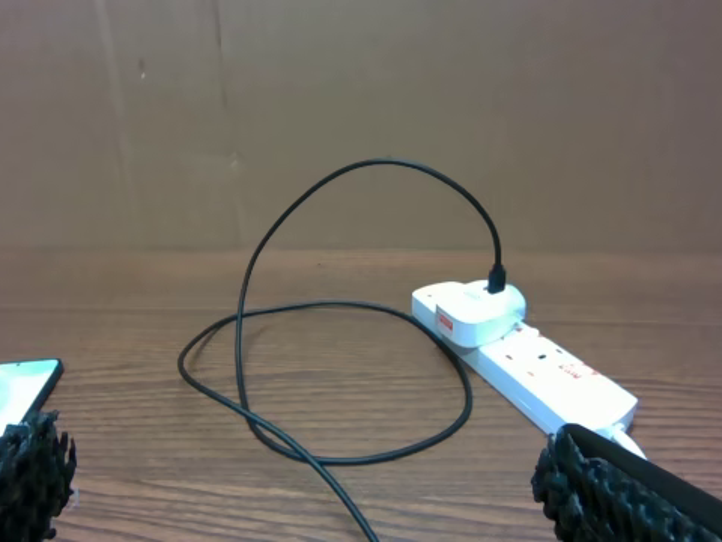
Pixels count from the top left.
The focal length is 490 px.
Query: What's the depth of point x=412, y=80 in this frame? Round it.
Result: Around 22 inches.
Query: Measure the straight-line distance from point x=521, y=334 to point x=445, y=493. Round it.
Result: About 6 inches, straight-line.
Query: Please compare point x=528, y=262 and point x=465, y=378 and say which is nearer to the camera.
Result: Point x=465, y=378 is closer.
